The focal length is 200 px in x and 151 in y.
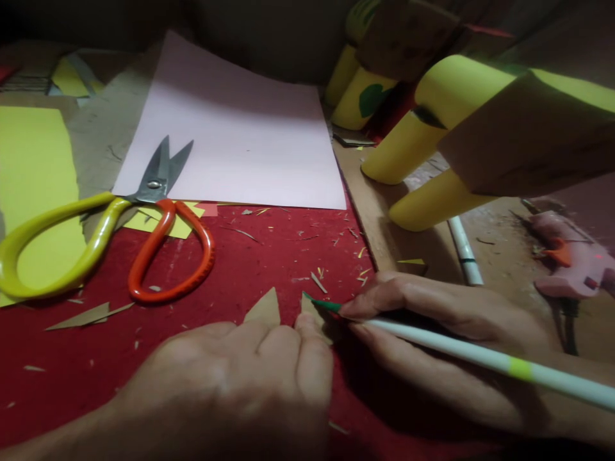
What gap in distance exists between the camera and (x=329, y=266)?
173 mm

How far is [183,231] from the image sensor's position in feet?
0.494

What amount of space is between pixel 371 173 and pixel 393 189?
0.035m

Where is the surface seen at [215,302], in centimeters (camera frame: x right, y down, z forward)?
(-6.3, 6.5, 13.2)

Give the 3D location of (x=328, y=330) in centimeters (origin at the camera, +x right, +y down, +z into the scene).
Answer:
(1.4, 9.1, 14.2)

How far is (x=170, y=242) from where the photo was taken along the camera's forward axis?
5.67 inches

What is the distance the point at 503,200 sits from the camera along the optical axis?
0.970 feet

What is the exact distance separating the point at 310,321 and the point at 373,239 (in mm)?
107

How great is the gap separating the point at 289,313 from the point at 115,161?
0.717ft

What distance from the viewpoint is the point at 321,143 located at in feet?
0.833

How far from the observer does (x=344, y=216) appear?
0.210 meters

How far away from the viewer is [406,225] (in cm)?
20.9

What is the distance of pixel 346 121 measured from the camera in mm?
292

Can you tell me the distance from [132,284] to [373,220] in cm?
20.4

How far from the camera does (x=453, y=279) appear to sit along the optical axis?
0.635ft

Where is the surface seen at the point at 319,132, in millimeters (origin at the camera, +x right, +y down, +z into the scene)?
(14, -167, 264)

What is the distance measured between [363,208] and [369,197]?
25mm

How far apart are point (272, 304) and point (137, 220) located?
5.27 inches
